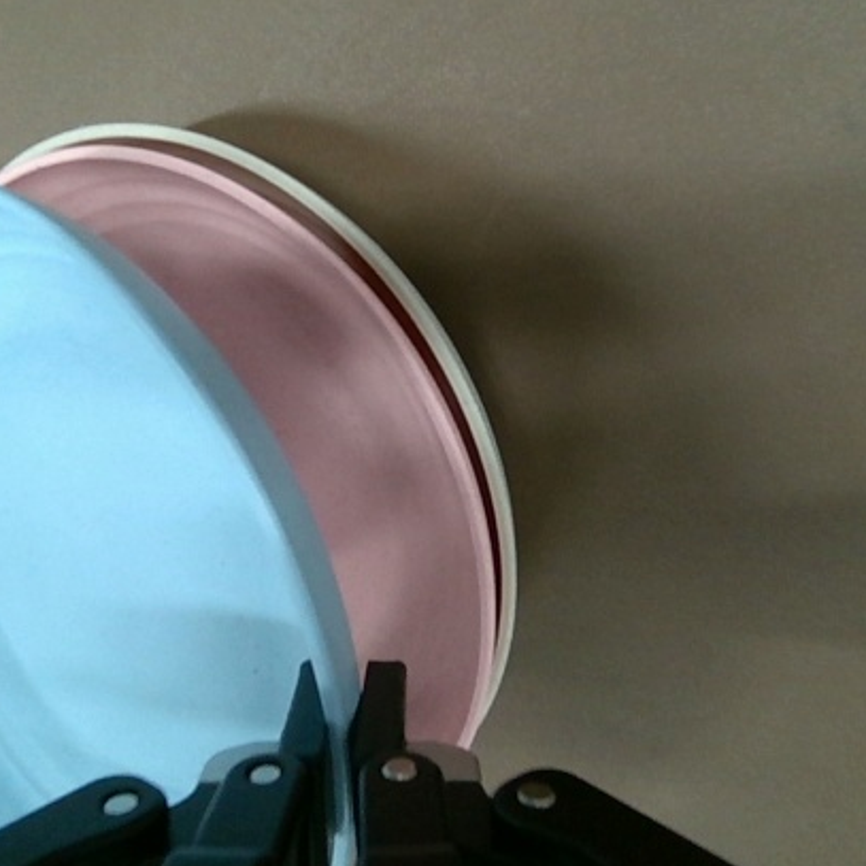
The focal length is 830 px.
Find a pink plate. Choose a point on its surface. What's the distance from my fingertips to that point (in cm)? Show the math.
Where the fingertips would meet: at (353, 707), depth ≈ 16.4 cm
Pink plate: at (375, 447), depth ≈ 19.2 cm
Ahead = object depth − fingertip depth = 19.2 − 16.4 = 2.8 cm
Right of the fingertips ≈ 0.3 cm
Down from the fingertips ≈ -5.0 cm
Straight-line distance = √(ahead² + right² + down²) = √(2.8² + 0.3² + (-5.0)²) = 5.7 cm
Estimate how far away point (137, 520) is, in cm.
19.7
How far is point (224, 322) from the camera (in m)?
0.199
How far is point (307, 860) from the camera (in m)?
0.119
